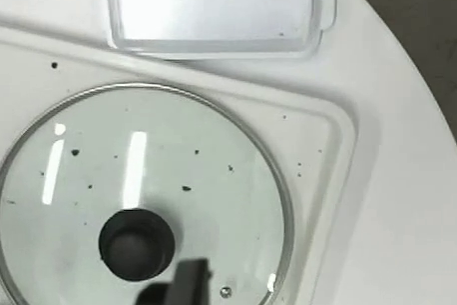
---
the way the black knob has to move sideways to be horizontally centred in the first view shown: right.
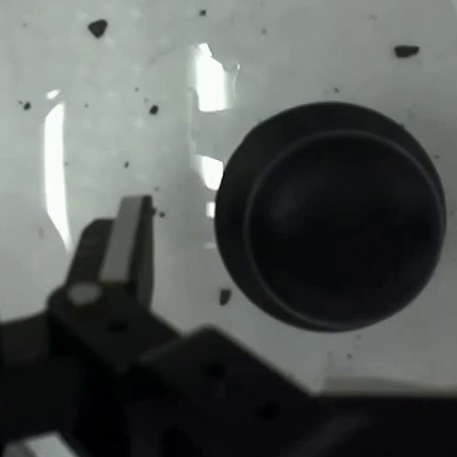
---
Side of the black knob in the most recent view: right.
